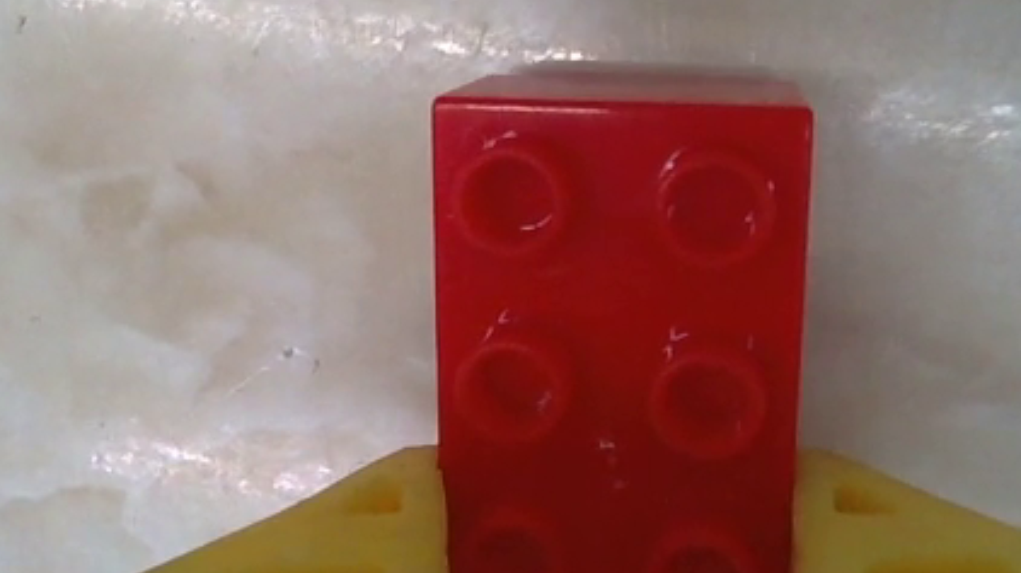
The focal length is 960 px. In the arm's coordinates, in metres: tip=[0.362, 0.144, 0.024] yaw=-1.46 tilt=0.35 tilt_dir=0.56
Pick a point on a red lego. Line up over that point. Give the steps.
Red lego: at (620, 286)
Where the gripper would land: (597, 509)
Error right in the picture ≈ 0.003 m
Error up in the picture ≈ 0.026 m
Picture right, in the arm's axes = (cos(yaw), sin(yaw)) = (cos(-1.46), sin(-1.46)) = (0.111, -0.994)
Picture up, in the arm's axes = (-sin(yaw), cos(yaw)) = (0.994, 0.111)
Move = error right × picture right + error up × picture up = 0.003 × (0.111, -0.994) + 0.026 × (0.994, 0.111) = (0.026, 0.000) m
Target = tip + move = (0.362, 0.144) + (0.026, 0.000) = (0.388, 0.144) m
Length of the move = √(0.026² + 0.000²) = 0.026 m
Lined up before the move (within 0.02 m)? 0.026 ≥ 0.02, so no
